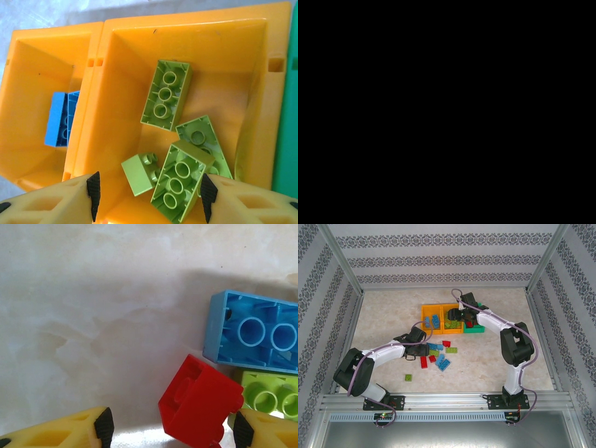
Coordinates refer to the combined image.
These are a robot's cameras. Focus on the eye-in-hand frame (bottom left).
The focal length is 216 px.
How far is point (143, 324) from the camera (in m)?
0.11
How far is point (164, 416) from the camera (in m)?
0.10
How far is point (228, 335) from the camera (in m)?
0.10
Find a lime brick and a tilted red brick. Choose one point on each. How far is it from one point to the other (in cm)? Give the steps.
Lime brick: pixel (295, 398), depth ≈ 11.4 cm
Tilted red brick: pixel (199, 403), depth ≈ 8.5 cm
Difference across the image ≈ 5.5 cm
Depth difference = 11.4 - 8.5 = 2.9 cm
Distance = sqrt(difference across the image^2 + depth difference^2) = sqrt(5.5^2 + 2.9^2) = 6.2 cm
